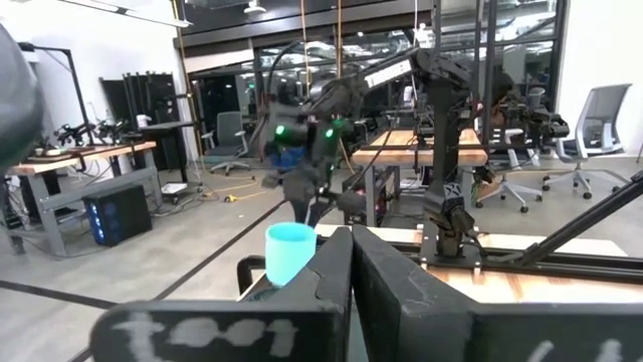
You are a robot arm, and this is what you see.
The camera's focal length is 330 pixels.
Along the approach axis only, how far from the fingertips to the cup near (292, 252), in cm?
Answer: About 35.6 cm along the axis.
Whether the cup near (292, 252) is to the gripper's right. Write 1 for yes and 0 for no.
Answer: 0
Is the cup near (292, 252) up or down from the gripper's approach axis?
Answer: Move the gripper down.
